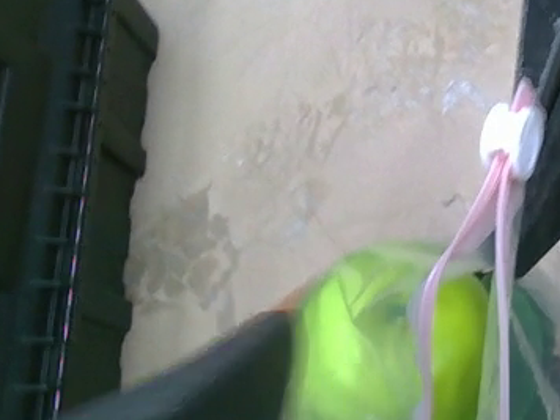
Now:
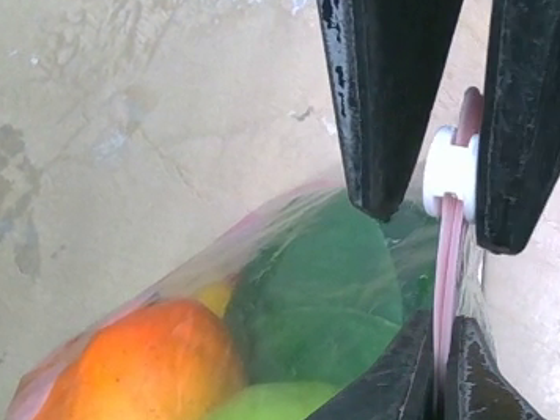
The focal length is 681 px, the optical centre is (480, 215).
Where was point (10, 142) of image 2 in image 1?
[219, 228]
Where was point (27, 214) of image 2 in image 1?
[228, 287]
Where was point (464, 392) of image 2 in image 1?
on the gripper
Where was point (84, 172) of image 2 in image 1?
[271, 252]
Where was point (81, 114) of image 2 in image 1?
[271, 204]
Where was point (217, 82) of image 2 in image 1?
[379, 175]
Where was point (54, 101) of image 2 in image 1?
[252, 194]
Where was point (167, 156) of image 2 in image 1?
[336, 239]
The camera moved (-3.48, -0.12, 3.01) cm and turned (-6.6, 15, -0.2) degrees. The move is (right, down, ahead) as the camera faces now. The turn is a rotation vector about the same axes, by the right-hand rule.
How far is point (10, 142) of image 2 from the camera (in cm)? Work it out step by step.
Match in image 1: (219, 228)
Lens distortion: too large to triangulate
Depth by eye ≈ 39.8 cm
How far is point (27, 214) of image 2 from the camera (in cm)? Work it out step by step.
Match in image 1: (228, 287)
Lens distortion: too large to triangulate
Depth by eye ≈ 39.0 cm
